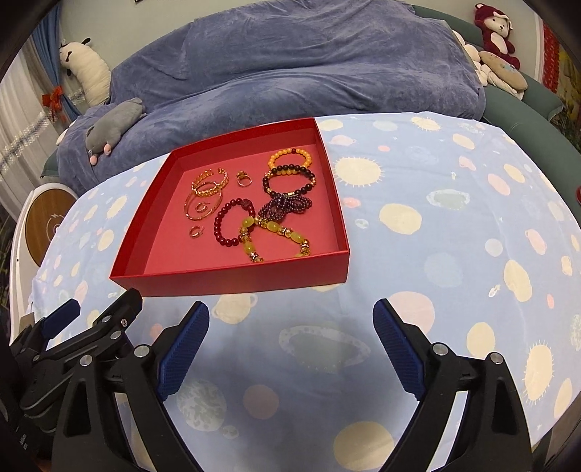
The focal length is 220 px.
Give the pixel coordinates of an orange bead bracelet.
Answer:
(290, 155)

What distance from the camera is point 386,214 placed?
0.23 meters

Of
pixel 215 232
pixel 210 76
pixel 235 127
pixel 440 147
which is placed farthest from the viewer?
pixel 210 76

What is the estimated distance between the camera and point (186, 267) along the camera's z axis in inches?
9.22

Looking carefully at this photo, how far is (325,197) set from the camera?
10.15 inches

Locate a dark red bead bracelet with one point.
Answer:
(232, 221)

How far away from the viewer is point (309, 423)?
0.13 meters

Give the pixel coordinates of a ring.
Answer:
[244,179]

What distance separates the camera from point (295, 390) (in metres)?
0.15

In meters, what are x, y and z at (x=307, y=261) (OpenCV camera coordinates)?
(0.011, 0.012, 0.161)

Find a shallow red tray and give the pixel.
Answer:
(225, 281)

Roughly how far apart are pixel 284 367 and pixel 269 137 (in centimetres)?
30.9

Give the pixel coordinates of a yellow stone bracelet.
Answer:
[275,236]

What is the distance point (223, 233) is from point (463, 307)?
264mm

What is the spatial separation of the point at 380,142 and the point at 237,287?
0.985 ft

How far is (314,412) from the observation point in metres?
0.14

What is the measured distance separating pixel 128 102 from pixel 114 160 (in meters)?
0.44

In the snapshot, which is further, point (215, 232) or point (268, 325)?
point (215, 232)

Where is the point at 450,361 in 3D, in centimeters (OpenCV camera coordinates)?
(5.8, 4.3, 5.9)

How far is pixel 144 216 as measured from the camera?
0.827ft

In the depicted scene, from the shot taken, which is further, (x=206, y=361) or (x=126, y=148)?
(x=126, y=148)

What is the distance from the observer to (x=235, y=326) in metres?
0.19
